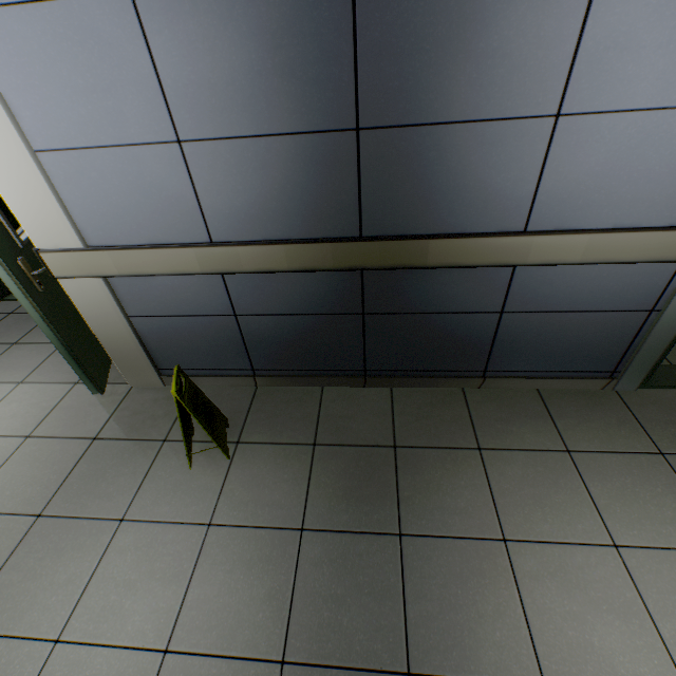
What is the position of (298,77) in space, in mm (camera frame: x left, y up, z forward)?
(160, 1049, 1362)

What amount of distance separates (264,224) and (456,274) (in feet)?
3.51

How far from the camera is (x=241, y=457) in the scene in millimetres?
2094

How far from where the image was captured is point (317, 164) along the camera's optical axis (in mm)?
1561

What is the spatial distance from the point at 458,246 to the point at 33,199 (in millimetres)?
2189

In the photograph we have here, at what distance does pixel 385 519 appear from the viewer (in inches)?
69.3

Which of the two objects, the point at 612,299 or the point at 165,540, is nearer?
the point at 165,540

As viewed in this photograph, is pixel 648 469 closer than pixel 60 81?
No

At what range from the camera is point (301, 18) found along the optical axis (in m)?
1.25

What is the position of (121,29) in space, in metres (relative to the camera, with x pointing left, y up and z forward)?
(0.84, 1.19, 1.31)

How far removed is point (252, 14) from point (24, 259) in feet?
6.23

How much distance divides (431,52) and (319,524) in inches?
85.0

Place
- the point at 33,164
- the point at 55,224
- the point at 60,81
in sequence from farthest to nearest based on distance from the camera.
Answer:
the point at 55,224 > the point at 33,164 > the point at 60,81

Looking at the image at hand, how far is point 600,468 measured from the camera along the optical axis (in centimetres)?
189

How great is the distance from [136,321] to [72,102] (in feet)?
4.00

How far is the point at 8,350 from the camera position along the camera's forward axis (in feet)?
10.3

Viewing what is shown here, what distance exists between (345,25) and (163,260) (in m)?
1.39

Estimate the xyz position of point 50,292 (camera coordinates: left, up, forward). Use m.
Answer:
(1.90, 0.30, 2.23)

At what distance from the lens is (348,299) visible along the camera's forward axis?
202 centimetres

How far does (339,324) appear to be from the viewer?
7.04 ft

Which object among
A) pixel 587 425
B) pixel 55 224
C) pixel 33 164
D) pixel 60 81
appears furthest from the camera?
pixel 587 425

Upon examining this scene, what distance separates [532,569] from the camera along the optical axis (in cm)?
155

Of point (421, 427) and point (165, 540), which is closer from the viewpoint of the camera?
point (165, 540)
